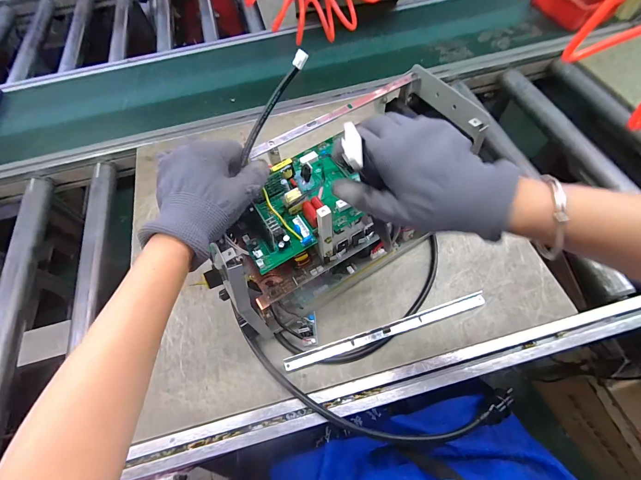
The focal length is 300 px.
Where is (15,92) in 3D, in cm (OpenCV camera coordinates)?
(-85.1, -41.4, 83.6)

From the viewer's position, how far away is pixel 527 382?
1000 millimetres

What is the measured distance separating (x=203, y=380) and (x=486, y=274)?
18.76 inches

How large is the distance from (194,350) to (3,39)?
1473 millimetres

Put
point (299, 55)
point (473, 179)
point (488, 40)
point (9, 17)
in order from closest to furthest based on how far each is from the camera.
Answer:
1. point (473, 179)
2. point (299, 55)
3. point (488, 40)
4. point (9, 17)

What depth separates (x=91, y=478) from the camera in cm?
18.1

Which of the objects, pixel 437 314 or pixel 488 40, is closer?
pixel 437 314

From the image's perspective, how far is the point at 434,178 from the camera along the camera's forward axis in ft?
0.74

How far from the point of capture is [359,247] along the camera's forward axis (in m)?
0.42

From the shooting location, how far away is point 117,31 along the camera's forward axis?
1.02 meters

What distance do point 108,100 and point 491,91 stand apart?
103.5cm

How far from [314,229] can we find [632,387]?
2.984ft

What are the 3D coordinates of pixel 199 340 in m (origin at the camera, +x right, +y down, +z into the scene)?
(-0.192, 0.160, 0.476)

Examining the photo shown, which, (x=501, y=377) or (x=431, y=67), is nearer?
(x=431, y=67)

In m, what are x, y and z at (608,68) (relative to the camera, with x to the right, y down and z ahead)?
(0.743, -0.444, 0.772)

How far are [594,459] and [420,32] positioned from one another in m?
1.34

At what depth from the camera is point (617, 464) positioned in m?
0.80

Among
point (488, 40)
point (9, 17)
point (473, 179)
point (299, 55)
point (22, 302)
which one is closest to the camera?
point (473, 179)

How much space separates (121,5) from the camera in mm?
1068

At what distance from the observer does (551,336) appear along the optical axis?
0.46 meters

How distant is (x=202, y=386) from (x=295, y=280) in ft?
0.71

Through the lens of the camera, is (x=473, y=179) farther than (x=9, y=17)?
No

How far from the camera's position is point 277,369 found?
0.44 meters
